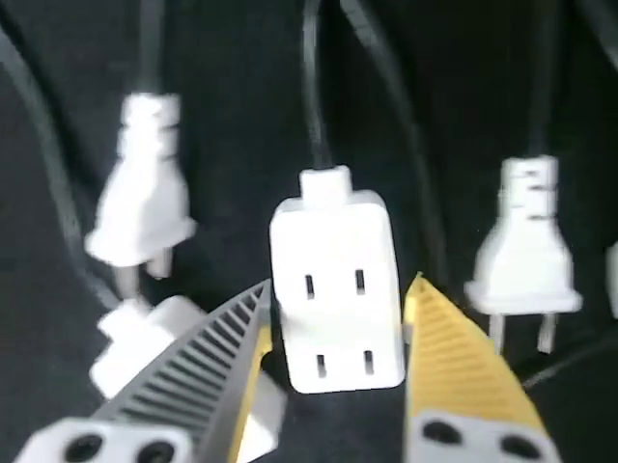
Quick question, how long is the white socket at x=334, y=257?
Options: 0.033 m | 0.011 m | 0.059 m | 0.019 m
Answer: 0.059 m
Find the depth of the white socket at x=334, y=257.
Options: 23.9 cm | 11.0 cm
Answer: 11.0 cm
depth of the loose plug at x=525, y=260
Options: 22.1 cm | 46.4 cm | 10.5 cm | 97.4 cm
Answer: 10.5 cm
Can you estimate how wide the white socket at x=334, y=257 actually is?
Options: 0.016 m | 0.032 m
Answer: 0.032 m
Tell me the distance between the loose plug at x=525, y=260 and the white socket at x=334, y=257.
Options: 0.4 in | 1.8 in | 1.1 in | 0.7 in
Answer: 1.8 in
